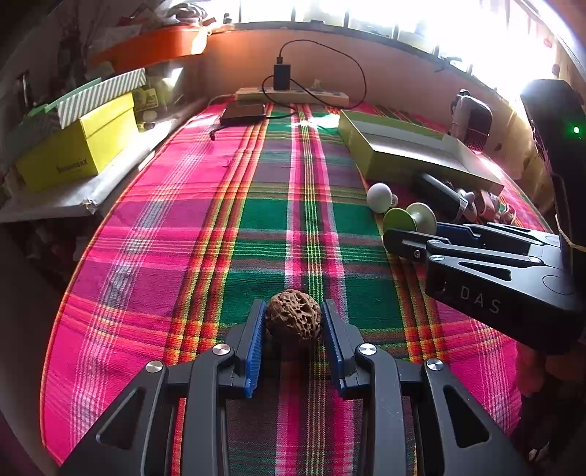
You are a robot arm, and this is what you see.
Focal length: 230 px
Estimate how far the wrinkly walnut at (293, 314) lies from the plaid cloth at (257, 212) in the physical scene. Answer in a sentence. The actual distance between the plaid cloth at (257, 212) and the wrinkly walnut at (293, 314) is close to 10.4cm.
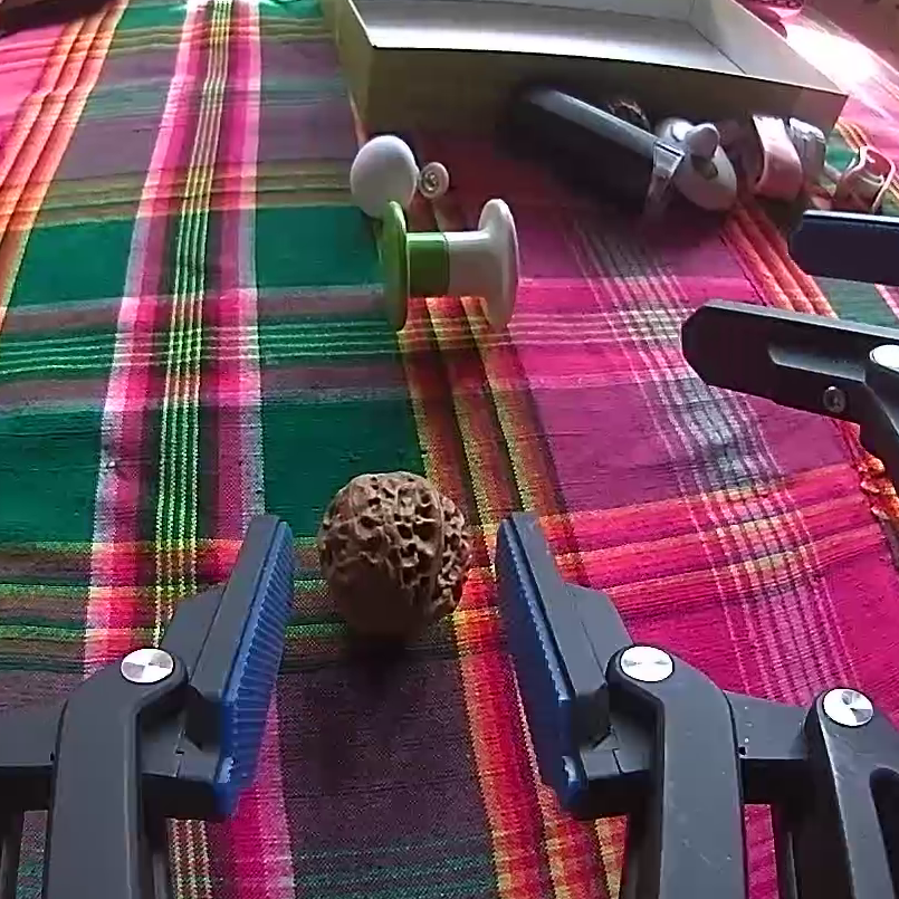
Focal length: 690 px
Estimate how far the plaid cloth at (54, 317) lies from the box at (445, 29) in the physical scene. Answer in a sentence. The actual distance between the box at (445, 29) and the plaid cloth at (54, 317) is close to 24.1cm.
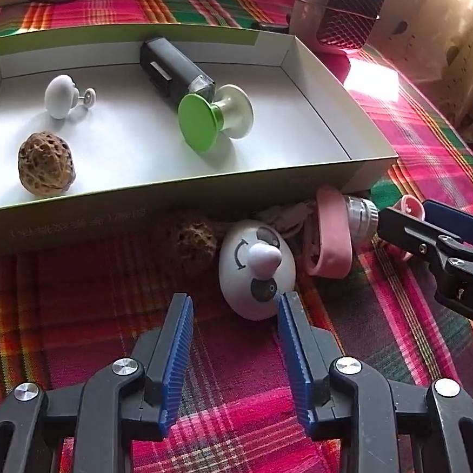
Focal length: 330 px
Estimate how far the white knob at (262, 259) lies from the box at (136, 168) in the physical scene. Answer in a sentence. The actual distance between the box at (136, 168) and the white knob at (262, 259) is close to 8.4cm.
